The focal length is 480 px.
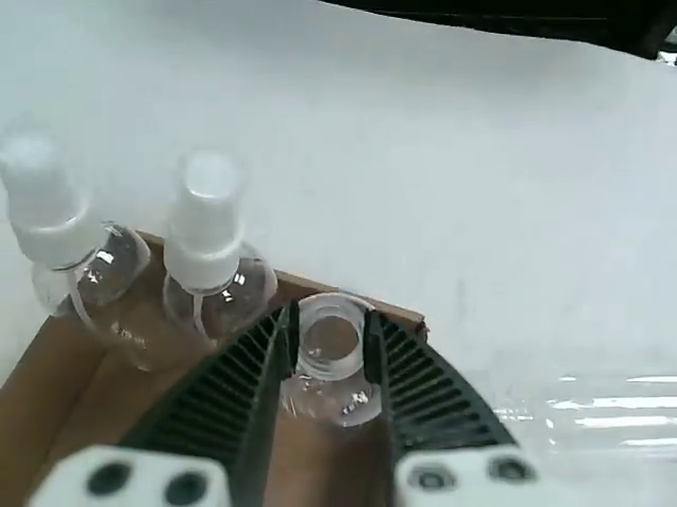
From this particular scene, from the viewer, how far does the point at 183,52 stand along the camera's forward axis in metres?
0.354

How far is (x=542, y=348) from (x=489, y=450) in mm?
179

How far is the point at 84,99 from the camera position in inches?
13.26

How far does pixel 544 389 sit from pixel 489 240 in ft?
0.272

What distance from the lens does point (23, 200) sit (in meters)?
0.131

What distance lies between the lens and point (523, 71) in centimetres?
32.0

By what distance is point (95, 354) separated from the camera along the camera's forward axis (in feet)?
0.771

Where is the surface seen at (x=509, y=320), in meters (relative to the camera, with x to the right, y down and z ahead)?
(0.083, 0.035, 0.248)

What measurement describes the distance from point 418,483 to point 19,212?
12.9 cm

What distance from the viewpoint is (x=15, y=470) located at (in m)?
0.202

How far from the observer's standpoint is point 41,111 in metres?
0.334

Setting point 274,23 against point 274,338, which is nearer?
point 274,338

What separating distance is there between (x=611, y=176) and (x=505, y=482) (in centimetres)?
26.0

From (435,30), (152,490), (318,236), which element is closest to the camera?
(152,490)

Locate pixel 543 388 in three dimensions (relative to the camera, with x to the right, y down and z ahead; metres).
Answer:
(0.094, 0.065, 0.233)

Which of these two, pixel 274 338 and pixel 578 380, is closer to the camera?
pixel 274 338

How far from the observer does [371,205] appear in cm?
28.1
